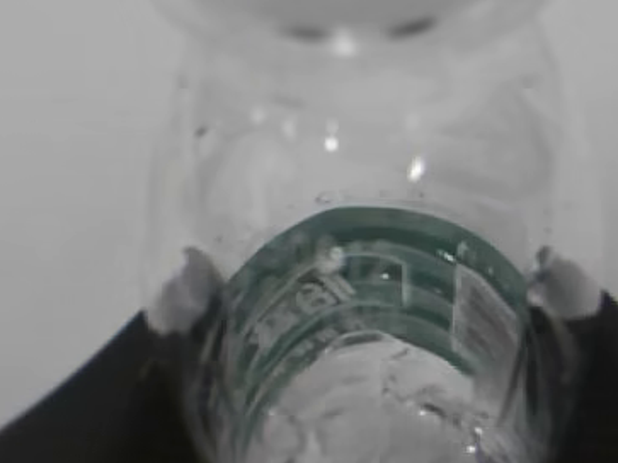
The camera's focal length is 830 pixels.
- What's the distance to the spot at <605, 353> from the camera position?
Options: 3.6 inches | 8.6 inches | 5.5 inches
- 3.6 inches
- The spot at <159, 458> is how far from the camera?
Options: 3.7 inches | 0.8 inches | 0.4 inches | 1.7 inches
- 3.7 inches
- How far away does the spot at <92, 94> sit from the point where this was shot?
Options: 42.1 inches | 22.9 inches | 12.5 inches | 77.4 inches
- 12.5 inches
